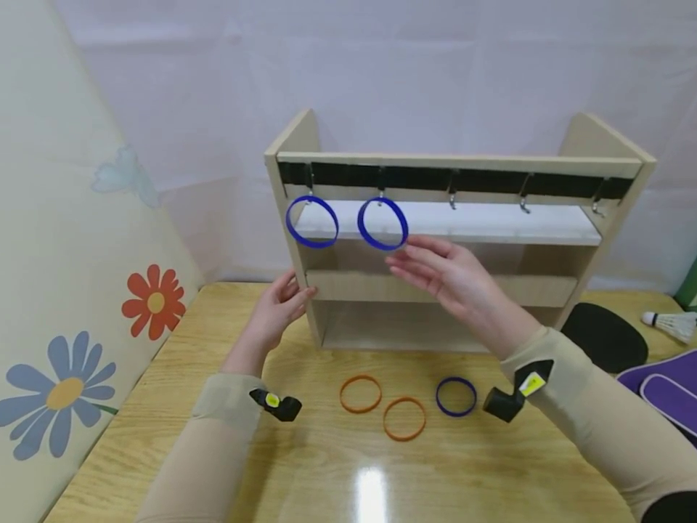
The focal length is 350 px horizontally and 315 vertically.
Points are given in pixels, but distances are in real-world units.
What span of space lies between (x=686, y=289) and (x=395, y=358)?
0.607m

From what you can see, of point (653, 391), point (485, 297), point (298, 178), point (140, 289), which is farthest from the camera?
point (140, 289)

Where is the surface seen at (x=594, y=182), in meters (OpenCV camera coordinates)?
(0.269, -0.095, 0.361)

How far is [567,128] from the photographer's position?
0.505 meters

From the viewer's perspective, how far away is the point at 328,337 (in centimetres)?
65.7

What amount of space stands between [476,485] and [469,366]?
0.627 feet

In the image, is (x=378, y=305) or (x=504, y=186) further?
(x=378, y=305)

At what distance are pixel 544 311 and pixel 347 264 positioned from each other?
15.14 inches

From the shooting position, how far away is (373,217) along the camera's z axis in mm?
454

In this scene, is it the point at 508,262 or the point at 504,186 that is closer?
the point at 504,186

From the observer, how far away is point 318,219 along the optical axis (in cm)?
46.5

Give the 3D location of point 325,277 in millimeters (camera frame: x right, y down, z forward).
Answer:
(-34, 26, 534)

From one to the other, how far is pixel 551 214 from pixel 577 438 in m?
0.322

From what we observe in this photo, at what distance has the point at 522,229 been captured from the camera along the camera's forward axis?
1.411 feet

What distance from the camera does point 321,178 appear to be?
1.286 ft

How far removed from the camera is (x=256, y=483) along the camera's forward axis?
0.481m

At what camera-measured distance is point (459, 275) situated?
1.195 feet

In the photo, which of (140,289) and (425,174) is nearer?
(425,174)

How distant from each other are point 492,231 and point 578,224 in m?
0.132

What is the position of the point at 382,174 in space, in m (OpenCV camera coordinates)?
(0.037, -0.105, 0.385)

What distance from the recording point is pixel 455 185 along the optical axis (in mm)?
385

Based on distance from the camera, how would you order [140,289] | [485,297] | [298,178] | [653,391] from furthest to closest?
[140,289], [653,391], [298,178], [485,297]

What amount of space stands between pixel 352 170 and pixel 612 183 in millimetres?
286
